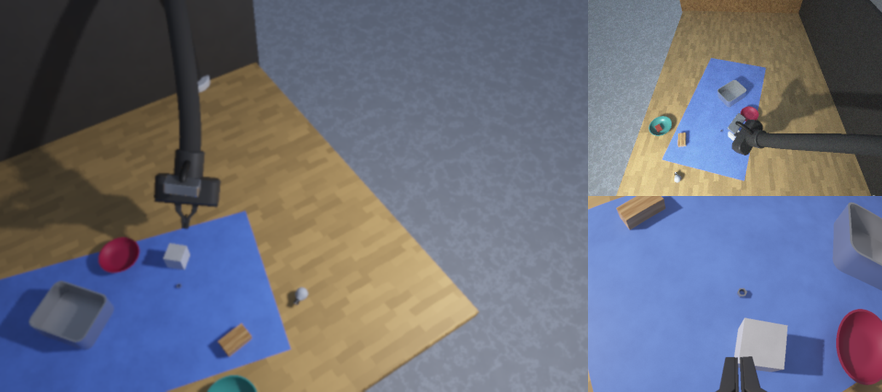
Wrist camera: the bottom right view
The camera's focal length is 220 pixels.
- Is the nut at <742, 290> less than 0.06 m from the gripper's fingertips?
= No.
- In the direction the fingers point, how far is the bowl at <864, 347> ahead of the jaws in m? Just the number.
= 0.104
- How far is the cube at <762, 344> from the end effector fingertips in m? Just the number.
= 0.073
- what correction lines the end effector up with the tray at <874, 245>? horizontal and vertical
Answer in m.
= right 0.234, up 0.049
